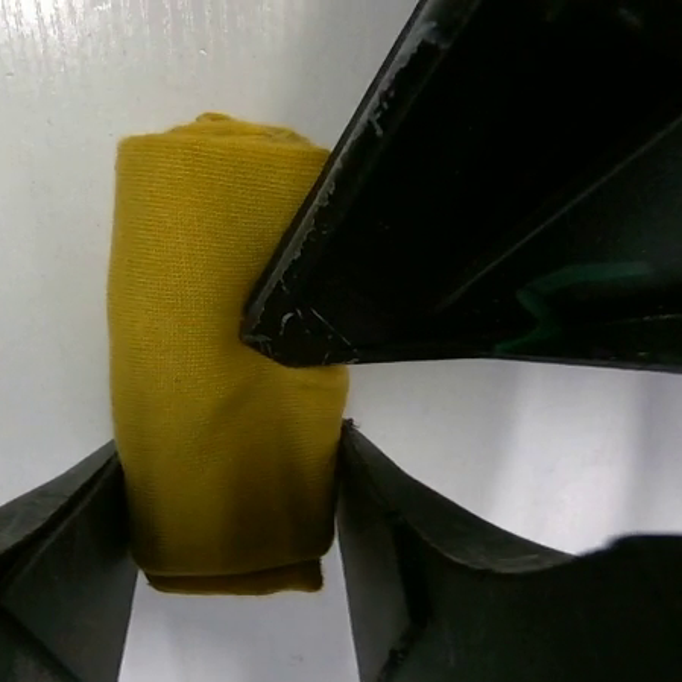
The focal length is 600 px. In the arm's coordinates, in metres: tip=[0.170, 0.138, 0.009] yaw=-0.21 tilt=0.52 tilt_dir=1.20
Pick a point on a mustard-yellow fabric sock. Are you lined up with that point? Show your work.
Mustard-yellow fabric sock: pixel (227, 433)
Where the gripper would land: (240, 435)
Offset right in the image ≈ -0.003 m
Offset up in the image ≈ 0.019 m
Image right, in the arm's axes = (cos(yaw), sin(yaw)) = (cos(-0.21), sin(-0.21)) = (0.978, -0.208)
Image up, in the arm's axes = (-sin(yaw), cos(yaw)) = (0.208, 0.978)
Move = offset right × image right + offset up × image up = -0.003 × (0.978, -0.208) + 0.019 × (0.208, 0.978) = (0.001, 0.019) m
Goal = tip + move = (0.170, 0.138) + (0.001, 0.019) = (0.171, 0.157) m
Distance to move = √(0.001² + 0.019²) = 0.019 m
Lined up (within 0.02 m)? 0.019 < 0.02, so yes
